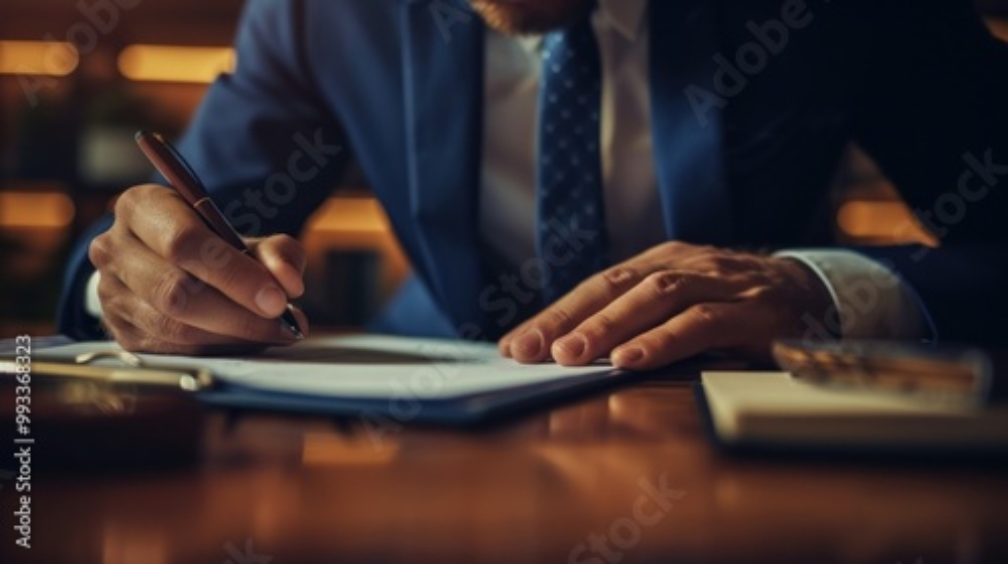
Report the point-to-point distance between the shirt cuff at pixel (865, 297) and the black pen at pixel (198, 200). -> about 0.370m
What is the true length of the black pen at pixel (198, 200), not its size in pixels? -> about 0.137m
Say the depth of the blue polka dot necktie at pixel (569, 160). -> about 1.022m
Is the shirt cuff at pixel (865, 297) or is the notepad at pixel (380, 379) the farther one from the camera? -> the shirt cuff
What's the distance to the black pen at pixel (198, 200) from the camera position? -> about 0.822m
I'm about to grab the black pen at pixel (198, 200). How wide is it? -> about 0.011m
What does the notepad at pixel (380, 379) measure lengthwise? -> about 0.257m
